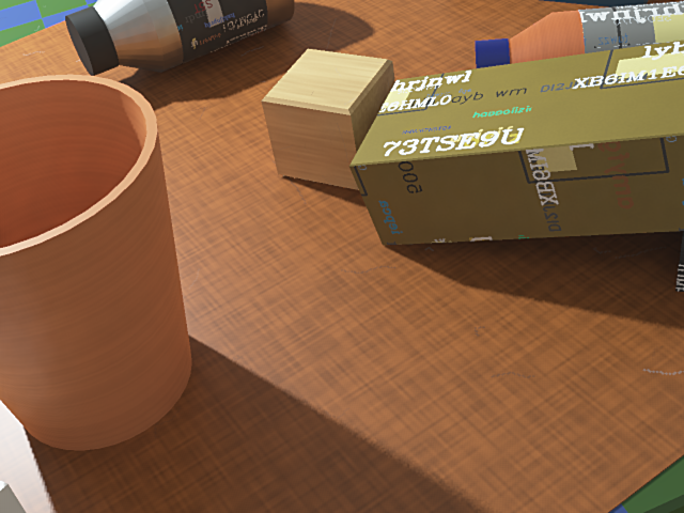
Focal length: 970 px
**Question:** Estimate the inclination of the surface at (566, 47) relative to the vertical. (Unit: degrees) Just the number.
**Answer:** 55

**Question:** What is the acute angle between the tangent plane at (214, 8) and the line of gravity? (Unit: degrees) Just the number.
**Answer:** 13

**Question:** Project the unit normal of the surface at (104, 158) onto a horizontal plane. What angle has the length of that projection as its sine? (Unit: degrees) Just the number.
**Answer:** 82

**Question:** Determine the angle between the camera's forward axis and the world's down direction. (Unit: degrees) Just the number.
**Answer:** 49

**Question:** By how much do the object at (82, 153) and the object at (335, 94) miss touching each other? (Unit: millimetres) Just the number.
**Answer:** 80

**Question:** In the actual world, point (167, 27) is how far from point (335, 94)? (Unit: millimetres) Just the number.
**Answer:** 118

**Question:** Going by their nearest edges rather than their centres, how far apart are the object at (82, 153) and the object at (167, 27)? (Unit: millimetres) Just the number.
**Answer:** 143

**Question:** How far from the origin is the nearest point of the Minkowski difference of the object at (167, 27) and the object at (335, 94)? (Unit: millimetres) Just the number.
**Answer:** 75

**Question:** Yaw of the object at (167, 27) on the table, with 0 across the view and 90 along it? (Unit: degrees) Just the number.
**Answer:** 30

